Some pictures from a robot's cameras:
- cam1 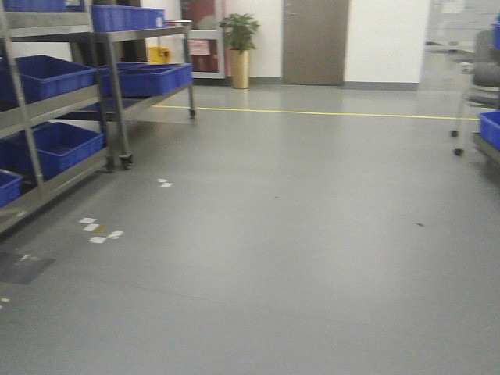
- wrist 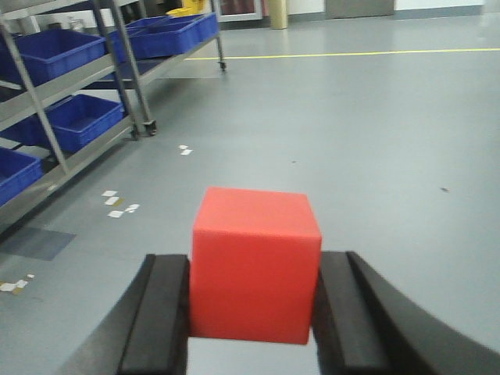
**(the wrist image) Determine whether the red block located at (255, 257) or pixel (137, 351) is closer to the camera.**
Pixel (137, 351)

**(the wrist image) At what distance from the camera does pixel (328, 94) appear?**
Approx. 9.1 ft

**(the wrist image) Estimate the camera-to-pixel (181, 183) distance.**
Approx. 6.7 ft

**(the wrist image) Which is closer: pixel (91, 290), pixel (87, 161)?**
Pixel (91, 290)

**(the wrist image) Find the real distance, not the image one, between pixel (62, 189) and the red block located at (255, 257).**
Approx. 7.7 ft

